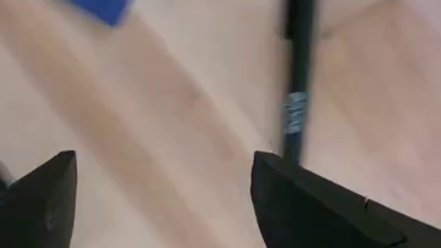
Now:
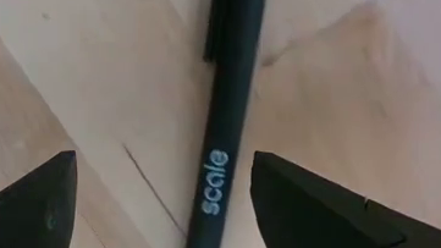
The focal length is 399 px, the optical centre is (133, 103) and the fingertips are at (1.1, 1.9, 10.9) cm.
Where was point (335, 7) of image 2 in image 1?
out of view
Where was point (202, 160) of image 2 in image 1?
[285, 101]
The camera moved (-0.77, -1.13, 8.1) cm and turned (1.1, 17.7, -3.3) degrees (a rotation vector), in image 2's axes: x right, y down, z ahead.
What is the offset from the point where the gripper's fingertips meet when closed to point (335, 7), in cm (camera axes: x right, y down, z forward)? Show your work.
Same point in image 1: out of view, so can't triangulate
Estimated depth ≈ 10.3 cm
Right of the camera = (x − centre x) × depth ÷ focal length = (335 − 133) × 10.3 ÷ 399 = 5.2 cm
Down from the camera = (y − centre y) × depth ÷ focal length = (7 − 103) × 10.3 ÷ 399 = -2.5 cm
Offset = (right, down, depth) − fingertips = (5.2, -2.5, 10.3) − (1.1, 1.9, 10.9) = (4.1, -4.4, -0.6) cm
Between the fingers? no
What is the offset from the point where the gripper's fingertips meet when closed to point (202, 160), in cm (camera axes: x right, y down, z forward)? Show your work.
Same point in image 1: (285, 101)
Lens distortion: small
Corrected for the turn = (285, 101) rotated by (-1.1, -17.7, 3.3) degrees = (155, 113)
Parallax in x = 155 − 202 = -47 px
Pixels from centre = 155 − 133 = 22 px
Depth = (focal length × move right − pixels from centre × move ahead) ÷ parallax = (399 × (-0.77) − 22 × 8.1) ÷ (-47) = (-307.23 − 178.2) ÷ (-47) = -485.43 ÷ (-47) = 10.3 cm
Right of the camera = (x − centre x) × depth ÷ focal length = (202 − 133) × 10.3 ÷ 399 = 1.8 cm
Down from the camera = (y − centre y) × depth ÷ focal length = (160 − 103) × 10.3 ÷ 399 = 1.5 cm
Offset = (right, down, depth) − fingertips = (1.8, 1.5, 10.3) − (1.1, 1.9, 10.9) = (0.7, -0.4, -0.6) cm
Between the fingers? yes
